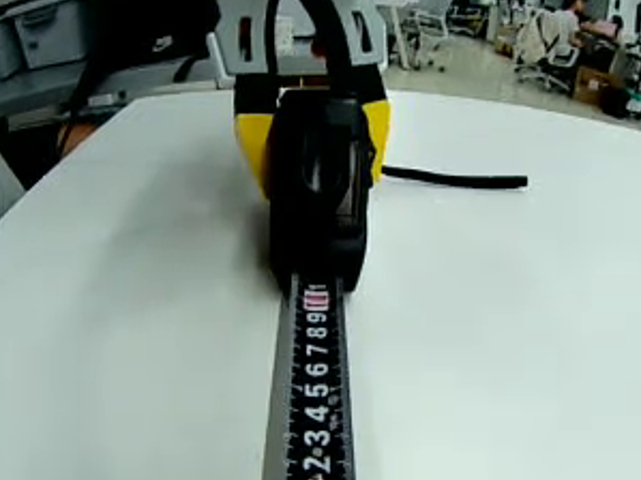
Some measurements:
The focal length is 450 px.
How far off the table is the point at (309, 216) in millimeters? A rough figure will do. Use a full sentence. Measured up from the table, the point at (309, 216) is at 45 mm.
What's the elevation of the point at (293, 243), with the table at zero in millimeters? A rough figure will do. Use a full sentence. Measured up from the table, the point at (293, 243) is at 31 mm.
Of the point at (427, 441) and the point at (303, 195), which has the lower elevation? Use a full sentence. Of the point at (427, 441) and the point at (303, 195), the point at (427, 441) is lower.
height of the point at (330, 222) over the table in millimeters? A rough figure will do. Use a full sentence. The point at (330, 222) is 44 mm above the table.
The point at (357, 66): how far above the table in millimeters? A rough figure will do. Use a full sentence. The point at (357, 66) is 93 mm above the table.
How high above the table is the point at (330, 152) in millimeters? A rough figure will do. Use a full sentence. The point at (330, 152) is 70 mm above the table.
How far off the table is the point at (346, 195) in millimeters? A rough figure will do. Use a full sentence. Relative to the table, the height of the point at (346, 195) is 54 mm.
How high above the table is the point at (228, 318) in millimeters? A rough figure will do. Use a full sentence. The point at (228, 318) is 0 mm above the table.
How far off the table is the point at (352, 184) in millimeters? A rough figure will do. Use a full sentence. Relative to the table, the height of the point at (352, 184) is 58 mm.
